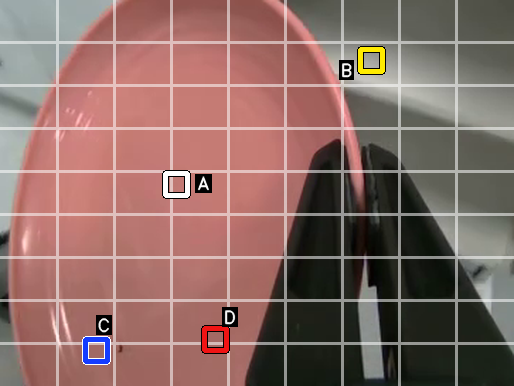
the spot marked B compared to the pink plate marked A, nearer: The pink plate marked A
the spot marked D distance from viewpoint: 6.3 inches
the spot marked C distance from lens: 7.1 inches
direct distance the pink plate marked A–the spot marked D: 2.2 inches
